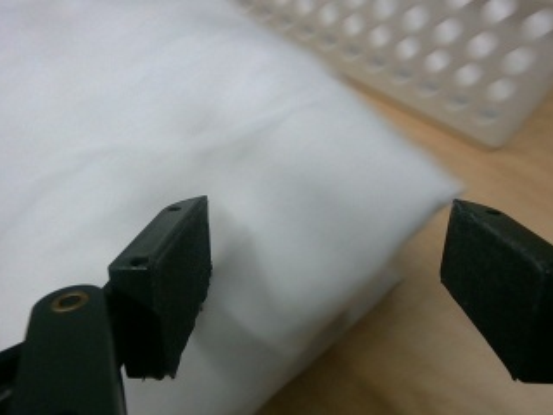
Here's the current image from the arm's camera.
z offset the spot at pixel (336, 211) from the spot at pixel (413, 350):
2.0 in.
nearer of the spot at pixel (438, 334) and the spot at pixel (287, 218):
The spot at pixel (438, 334).
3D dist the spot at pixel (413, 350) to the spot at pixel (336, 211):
3.0 in.
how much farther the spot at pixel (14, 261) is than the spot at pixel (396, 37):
1.2 in.
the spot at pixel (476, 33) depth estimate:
6.3 in.
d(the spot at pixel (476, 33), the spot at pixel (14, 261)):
10.5 in.
